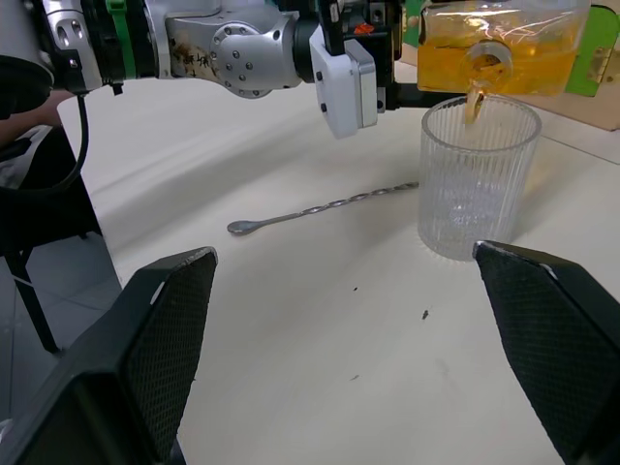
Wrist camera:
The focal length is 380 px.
pixel (497, 283) distance from lens - 0.093 m.
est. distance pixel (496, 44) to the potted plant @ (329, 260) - No potted plant in view.
farther from viewpoint the square bottle vs pixel (344, 246) - Pixel (344, 246).
